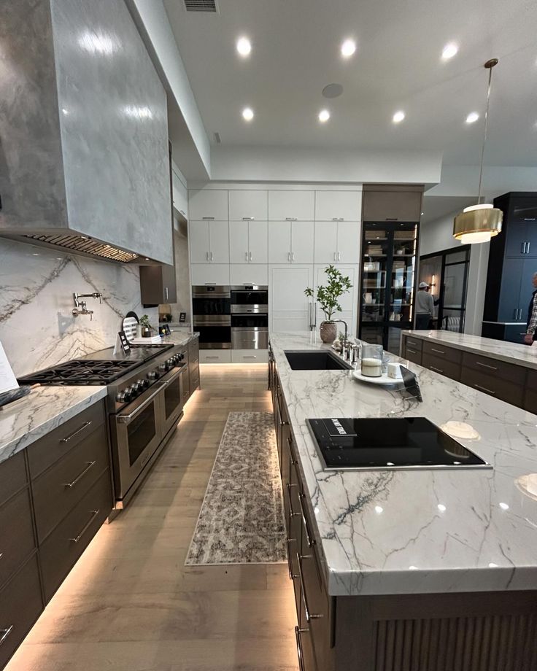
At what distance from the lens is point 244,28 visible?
2.50 metres

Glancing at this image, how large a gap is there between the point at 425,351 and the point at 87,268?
359 centimetres

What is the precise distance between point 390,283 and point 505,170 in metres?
3.15

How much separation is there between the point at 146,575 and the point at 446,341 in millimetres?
3152

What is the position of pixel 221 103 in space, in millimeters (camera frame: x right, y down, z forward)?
(-581, -2859, 3510)

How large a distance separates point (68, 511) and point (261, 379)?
3.34m

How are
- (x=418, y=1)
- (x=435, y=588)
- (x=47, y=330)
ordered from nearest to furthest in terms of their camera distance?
(x=435, y=588) < (x=47, y=330) < (x=418, y=1)

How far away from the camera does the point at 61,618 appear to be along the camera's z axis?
1.24 m

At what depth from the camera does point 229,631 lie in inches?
46.8

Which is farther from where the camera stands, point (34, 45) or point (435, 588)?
point (34, 45)

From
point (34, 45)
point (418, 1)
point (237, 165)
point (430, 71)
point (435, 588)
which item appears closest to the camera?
point (435, 588)

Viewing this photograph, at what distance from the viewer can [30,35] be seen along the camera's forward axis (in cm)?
119

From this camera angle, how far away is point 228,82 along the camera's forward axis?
10.3ft

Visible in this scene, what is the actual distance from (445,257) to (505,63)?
4.47m

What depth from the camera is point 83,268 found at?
7.32 ft

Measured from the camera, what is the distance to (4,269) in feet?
5.05

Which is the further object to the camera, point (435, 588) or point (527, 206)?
point (527, 206)

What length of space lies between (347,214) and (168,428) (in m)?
4.34

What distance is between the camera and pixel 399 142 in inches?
174

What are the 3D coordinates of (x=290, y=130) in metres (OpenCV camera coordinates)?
(0.32, -2.97, 4.11)

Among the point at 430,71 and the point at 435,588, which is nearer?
the point at 435,588

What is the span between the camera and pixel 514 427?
3.27 ft

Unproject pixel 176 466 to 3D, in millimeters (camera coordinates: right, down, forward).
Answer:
(-746, 1067, 2316)
